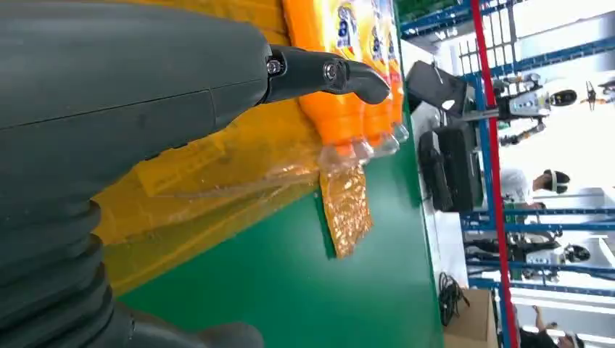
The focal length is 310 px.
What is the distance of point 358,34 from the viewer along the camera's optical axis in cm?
37.3

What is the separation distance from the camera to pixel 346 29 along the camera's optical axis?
0.352 m

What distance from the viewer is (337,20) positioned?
34.1 cm

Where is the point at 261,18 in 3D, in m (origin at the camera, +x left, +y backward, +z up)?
(0.055, -0.322, 0.164)

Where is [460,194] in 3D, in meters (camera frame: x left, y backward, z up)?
(-0.429, -0.905, -0.055)

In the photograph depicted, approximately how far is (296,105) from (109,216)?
0.236 metres

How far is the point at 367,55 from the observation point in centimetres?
38.9

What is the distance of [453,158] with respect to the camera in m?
0.897

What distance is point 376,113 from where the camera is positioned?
0.419 m

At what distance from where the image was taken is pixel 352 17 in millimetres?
364

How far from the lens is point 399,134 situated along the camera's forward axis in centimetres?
49.7

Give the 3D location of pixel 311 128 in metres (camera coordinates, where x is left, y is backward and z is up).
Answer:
(0.003, -0.393, 0.059)

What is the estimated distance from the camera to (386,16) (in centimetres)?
45.0
